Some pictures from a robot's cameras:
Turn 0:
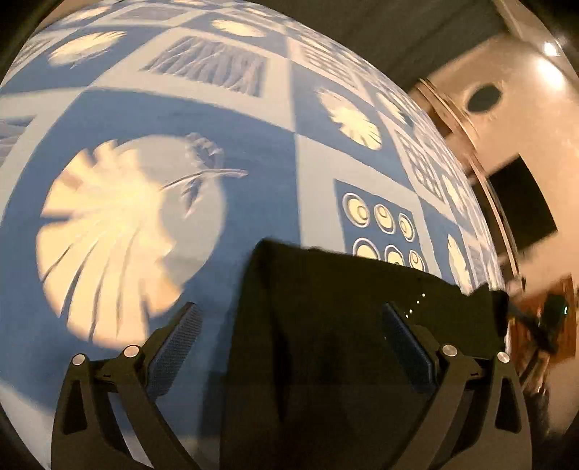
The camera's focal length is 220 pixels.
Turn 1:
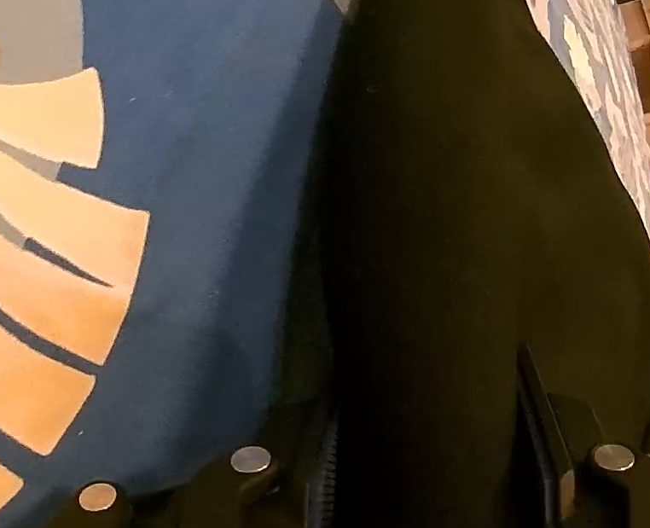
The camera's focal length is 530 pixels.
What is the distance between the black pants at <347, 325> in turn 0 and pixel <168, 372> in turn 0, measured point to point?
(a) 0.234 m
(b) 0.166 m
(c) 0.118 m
c
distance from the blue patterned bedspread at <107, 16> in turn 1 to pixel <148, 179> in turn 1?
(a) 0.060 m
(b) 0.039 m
b
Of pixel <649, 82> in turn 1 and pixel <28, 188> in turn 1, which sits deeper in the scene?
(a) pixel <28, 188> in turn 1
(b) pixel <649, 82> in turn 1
b
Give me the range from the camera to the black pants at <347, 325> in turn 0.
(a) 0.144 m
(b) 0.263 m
a
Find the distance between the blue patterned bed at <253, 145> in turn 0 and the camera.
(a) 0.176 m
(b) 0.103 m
a
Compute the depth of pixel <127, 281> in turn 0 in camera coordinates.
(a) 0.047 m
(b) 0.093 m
b
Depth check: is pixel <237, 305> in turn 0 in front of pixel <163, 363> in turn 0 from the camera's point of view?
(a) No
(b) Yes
a
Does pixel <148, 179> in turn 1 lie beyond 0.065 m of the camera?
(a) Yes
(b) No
a
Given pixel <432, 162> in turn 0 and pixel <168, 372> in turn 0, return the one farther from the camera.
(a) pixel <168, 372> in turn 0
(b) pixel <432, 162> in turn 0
b
